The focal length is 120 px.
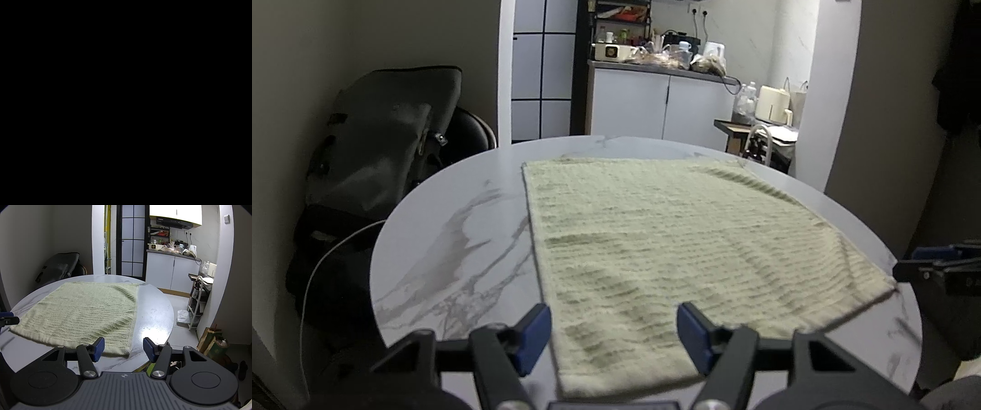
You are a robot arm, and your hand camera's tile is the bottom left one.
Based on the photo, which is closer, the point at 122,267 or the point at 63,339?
the point at 63,339

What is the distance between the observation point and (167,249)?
173.6cm

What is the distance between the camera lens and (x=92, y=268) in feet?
3.068

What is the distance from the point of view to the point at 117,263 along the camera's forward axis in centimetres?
253.9

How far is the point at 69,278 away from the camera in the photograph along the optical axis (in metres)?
0.554

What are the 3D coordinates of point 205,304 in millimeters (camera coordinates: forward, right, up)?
(1076, 901, 83)

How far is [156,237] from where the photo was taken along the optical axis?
194.8 centimetres

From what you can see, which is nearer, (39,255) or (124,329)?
(124,329)

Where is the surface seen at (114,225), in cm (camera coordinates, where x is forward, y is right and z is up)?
(205.4, -23.2, 191.7)

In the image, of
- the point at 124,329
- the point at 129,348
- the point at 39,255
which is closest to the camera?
the point at 129,348

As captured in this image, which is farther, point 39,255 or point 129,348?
point 39,255

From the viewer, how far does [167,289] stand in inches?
81.07

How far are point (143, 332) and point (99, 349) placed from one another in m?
0.131

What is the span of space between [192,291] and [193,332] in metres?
0.498

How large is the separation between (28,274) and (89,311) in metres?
0.898

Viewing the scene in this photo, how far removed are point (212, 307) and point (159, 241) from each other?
67.21 inches

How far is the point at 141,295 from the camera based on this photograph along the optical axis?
36.9 cm

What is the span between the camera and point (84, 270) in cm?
85.3

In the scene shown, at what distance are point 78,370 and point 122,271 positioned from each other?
2738mm

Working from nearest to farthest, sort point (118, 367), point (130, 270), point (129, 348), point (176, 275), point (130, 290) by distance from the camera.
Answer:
point (118, 367), point (129, 348), point (130, 290), point (176, 275), point (130, 270)

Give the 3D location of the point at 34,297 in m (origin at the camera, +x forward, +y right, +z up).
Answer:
(0.369, -0.369, 0.060)

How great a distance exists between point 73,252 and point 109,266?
1.872 metres

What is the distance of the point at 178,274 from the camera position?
1856mm
